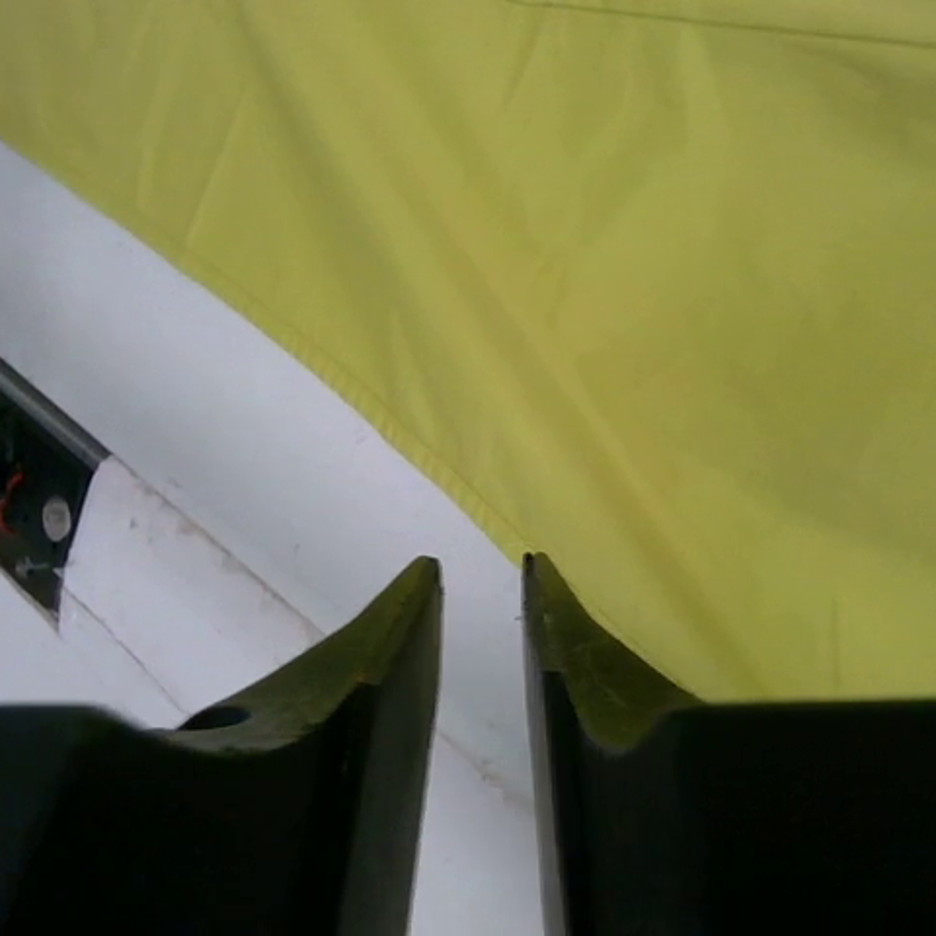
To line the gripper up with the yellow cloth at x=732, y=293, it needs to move eight centimetres to the right.
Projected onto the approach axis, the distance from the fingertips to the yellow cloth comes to fourteen centimetres.
